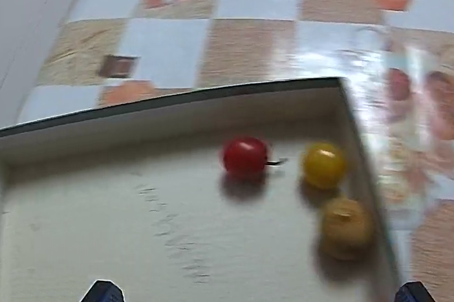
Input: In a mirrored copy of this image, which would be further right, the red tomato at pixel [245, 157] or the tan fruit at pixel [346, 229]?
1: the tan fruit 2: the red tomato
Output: 2: the red tomato
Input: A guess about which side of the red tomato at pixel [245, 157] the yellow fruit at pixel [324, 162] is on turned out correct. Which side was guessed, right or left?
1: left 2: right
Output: 2: right
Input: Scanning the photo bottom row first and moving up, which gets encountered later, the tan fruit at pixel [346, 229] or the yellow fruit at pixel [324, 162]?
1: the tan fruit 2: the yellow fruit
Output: 2: the yellow fruit
